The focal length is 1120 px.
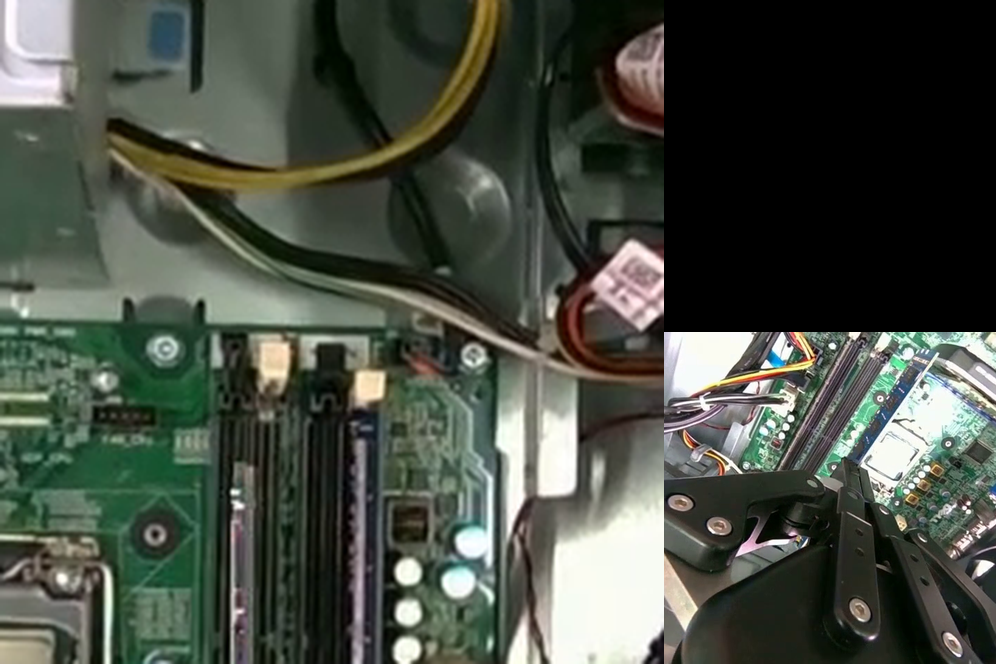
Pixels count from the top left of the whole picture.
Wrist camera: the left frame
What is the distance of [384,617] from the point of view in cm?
25.3

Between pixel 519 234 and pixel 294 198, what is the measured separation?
5.7cm

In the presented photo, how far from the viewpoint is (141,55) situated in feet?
0.906

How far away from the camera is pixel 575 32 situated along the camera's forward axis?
0.261 m

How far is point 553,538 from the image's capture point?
0.288 meters

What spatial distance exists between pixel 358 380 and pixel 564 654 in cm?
9.5

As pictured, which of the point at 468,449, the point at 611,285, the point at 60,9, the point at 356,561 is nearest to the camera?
the point at 60,9

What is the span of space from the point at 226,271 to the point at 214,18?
6.3 cm

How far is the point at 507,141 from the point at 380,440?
0.087m

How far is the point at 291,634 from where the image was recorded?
253 millimetres

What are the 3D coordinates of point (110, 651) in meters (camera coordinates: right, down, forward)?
(-0.051, 0.074, 0.250)

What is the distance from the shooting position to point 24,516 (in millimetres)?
251

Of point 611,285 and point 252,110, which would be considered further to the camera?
point 252,110

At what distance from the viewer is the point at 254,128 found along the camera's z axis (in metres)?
0.279

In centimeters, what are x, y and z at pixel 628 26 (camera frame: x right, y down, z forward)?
(5.6, -5.8, 22.9)

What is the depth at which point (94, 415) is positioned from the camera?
0.250 meters

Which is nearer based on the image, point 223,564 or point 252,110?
point 223,564
